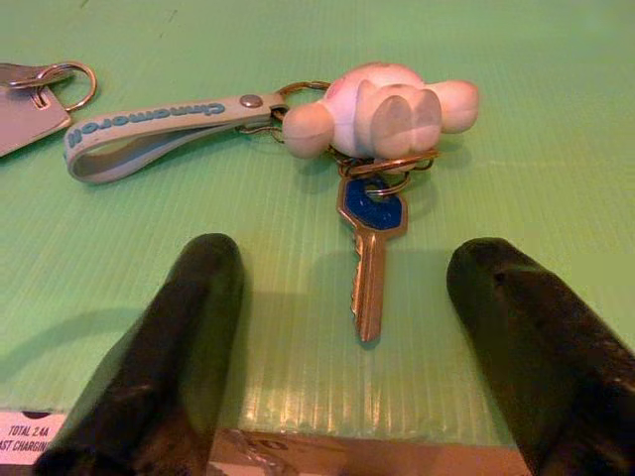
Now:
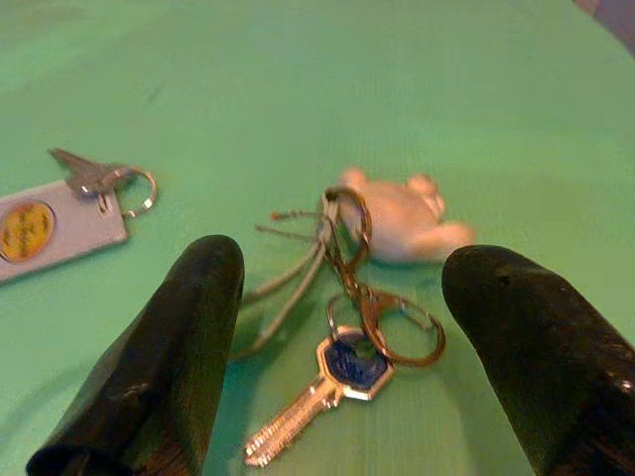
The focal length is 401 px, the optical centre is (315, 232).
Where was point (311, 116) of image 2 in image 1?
[267, 0]
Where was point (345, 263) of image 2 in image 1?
moved
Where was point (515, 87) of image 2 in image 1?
out of view
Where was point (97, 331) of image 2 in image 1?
[29, 216]
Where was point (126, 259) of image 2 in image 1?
[62, 149]
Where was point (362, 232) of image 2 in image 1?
moved
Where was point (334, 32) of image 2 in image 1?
out of view
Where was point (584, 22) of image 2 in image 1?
out of view
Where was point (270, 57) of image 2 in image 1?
out of view
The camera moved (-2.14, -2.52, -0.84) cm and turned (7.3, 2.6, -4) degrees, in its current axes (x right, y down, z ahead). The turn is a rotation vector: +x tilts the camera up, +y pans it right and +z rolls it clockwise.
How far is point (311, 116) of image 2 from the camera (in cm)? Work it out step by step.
Match in image 1: (267, 0)
Lens distortion: small
With the camera's turn undone = (267, 0) rotated by (-7.3, -2.6, 4) degrees = (266, 60)
Parallax in y = 60 - 116 = -56 px
Pixels from centre = 60 - 232 = -172 px
Depth = (focal length * move down - pixels from centre * move ahead) / parallax = (401 * (-2.52) - (-172) * (-0.84)) / (-56) = (-1010.52 - 144.48) / (-56) = -1155 / (-56) = 20.6 cm
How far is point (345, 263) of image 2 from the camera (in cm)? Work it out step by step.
Match in image 1: it moved, so can't triangulate
Estimated depth ≈ 12.8 cm
